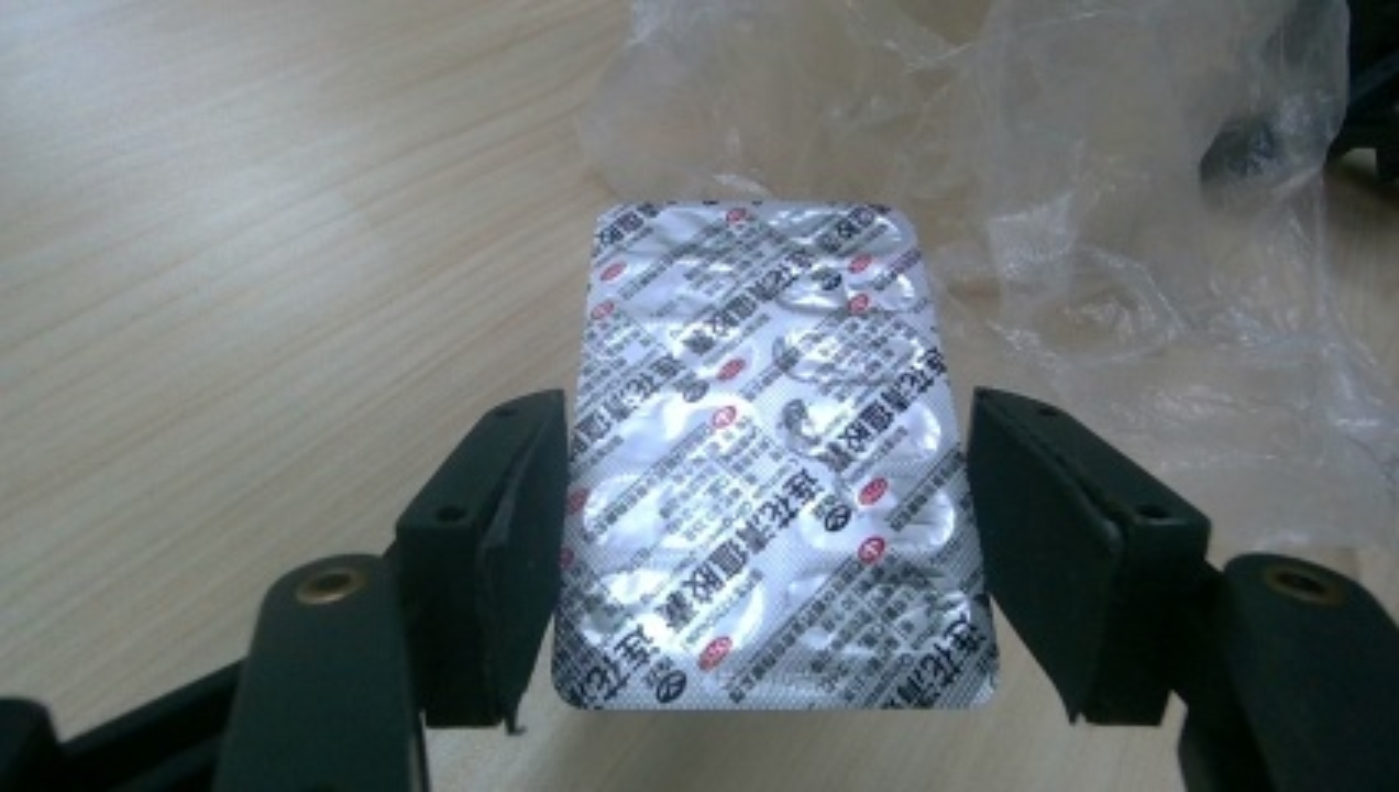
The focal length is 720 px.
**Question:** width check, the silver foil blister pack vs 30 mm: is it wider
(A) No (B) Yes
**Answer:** (B) Yes

